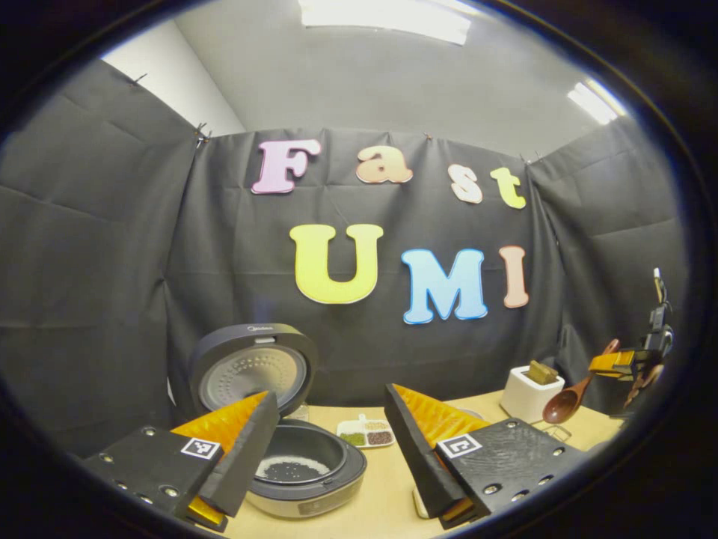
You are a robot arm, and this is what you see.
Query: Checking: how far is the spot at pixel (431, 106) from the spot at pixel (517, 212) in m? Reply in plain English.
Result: They're about 1.831 meters apart.
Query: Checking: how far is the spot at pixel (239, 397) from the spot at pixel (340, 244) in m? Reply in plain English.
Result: They're about 0.701 meters apart.
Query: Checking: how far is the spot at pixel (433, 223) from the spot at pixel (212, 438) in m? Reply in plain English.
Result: They're about 1.042 meters apart.
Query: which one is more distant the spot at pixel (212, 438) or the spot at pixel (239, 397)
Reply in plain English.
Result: Farther: the spot at pixel (239, 397)
